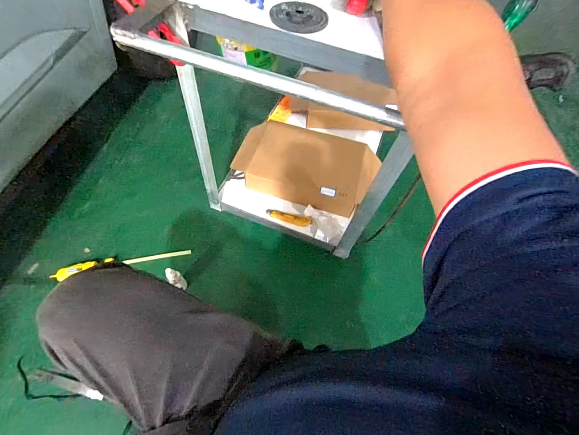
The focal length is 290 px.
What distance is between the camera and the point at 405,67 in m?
0.287

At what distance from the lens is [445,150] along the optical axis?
22.5 cm

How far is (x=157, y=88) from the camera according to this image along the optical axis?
1245 mm

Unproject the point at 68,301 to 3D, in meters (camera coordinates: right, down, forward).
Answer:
(-0.310, 0.118, 0.402)

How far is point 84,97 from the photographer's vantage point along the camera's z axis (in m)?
0.989

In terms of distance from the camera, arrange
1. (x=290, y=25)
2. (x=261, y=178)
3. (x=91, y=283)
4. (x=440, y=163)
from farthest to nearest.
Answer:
(x=261, y=178), (x=290, y=25), (x=91, y=283), (x=440, y=163)

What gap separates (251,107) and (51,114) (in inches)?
29.07

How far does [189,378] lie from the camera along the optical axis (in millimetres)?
436

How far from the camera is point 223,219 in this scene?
3.313 feet

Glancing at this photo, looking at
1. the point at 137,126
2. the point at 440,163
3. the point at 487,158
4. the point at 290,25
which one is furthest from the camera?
the point at 137,126

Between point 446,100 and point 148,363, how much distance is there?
50.9 cm

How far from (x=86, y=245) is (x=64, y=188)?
0.781ft

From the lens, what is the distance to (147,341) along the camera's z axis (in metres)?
0.438

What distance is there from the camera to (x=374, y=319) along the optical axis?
804 mm

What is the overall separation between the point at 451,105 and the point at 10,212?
44.23 inches

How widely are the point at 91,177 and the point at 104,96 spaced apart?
1.052 feet

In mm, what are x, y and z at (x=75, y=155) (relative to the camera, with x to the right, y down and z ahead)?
(-783, -227, 1043)

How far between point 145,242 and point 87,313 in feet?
2.068

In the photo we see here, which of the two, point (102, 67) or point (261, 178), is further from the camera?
point (102, 67)

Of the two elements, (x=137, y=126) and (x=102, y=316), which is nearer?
(x=102, y=316)

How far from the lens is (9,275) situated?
0.858 meters

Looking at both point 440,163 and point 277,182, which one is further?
point 277,182

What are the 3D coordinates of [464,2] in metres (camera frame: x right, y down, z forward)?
(0.149, -0.183, 0.243)
